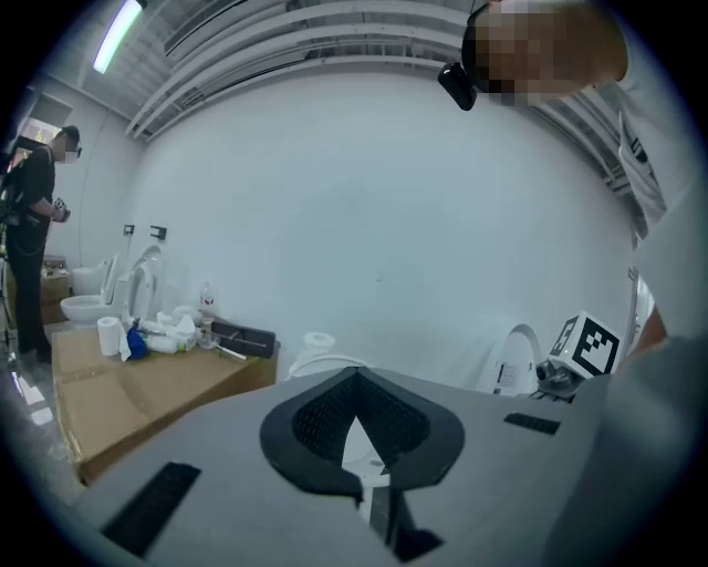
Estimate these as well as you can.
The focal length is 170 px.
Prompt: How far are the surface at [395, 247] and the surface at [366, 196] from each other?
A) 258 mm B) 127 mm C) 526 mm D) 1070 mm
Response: A

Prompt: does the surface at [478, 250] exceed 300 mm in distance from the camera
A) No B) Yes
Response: B

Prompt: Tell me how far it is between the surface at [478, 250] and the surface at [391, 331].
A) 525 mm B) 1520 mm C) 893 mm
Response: A

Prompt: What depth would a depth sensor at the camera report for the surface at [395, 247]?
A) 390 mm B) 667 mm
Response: B

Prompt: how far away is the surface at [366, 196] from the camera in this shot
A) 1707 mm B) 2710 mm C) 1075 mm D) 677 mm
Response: D

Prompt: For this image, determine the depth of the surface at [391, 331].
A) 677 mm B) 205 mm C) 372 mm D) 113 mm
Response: A

